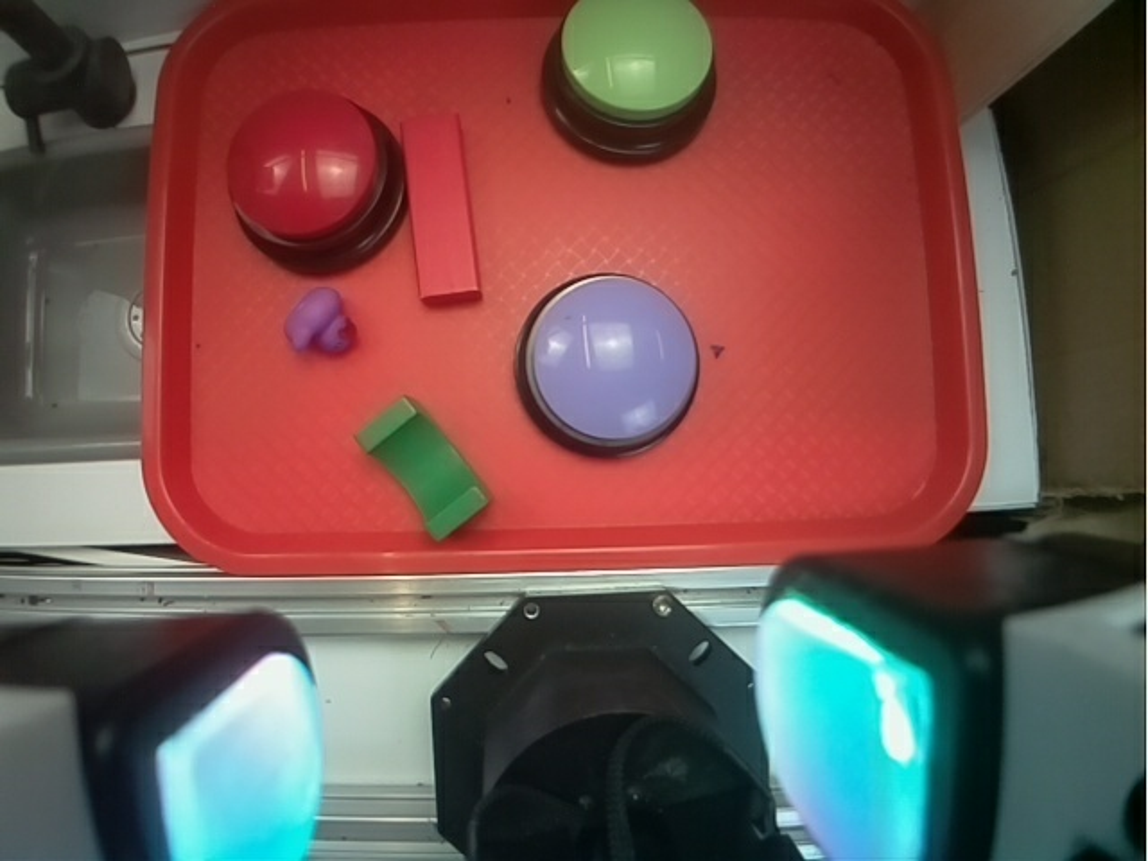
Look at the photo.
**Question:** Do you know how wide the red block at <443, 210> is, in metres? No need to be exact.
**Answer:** 0.03 m

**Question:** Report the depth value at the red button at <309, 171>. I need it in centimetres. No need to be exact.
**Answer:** 26 cm

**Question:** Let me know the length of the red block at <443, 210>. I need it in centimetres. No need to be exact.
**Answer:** 9 cm

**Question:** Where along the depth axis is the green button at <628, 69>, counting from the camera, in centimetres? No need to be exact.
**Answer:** 27 cm

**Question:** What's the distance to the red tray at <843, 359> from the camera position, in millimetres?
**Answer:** 297 mm

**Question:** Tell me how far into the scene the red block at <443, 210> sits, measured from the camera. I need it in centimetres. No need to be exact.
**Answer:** 28 cm

